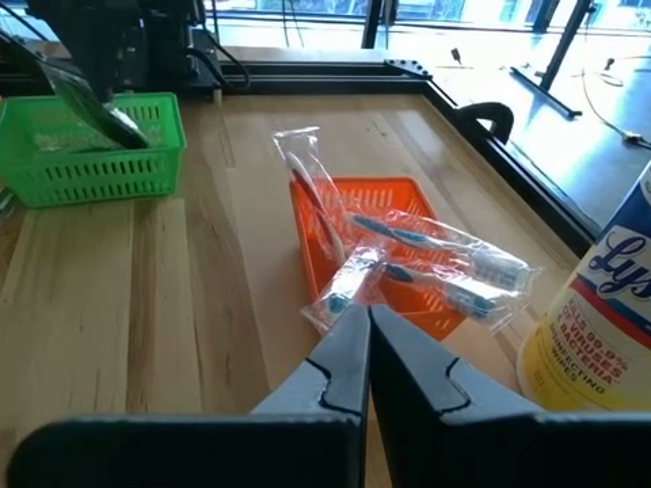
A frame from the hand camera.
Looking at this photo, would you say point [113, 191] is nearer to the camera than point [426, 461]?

No.

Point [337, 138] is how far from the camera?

547 mm.

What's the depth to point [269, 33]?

3084 mm.

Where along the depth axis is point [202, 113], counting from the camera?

554 mm.

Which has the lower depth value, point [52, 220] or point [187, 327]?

Point [187, 327].

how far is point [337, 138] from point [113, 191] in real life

268 mm.

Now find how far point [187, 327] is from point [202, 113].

332 mm.

